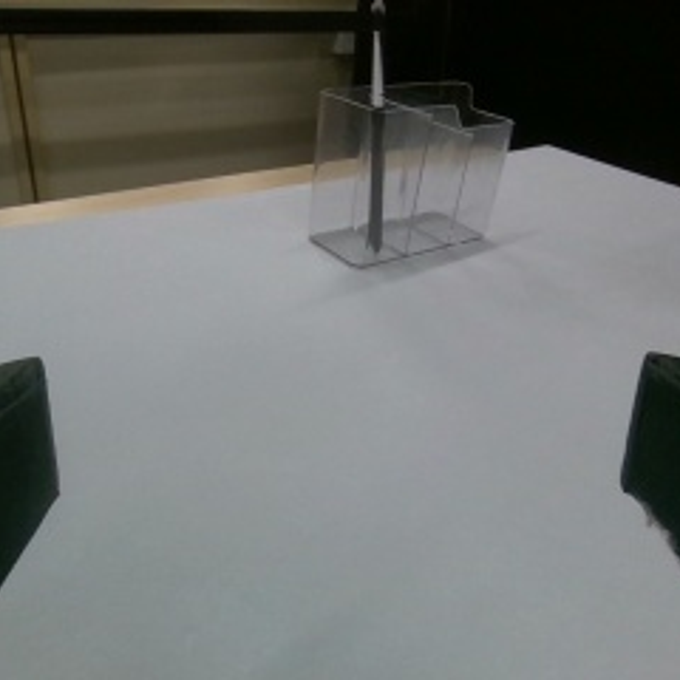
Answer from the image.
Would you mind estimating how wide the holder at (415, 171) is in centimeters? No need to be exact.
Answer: about 13 centimetres
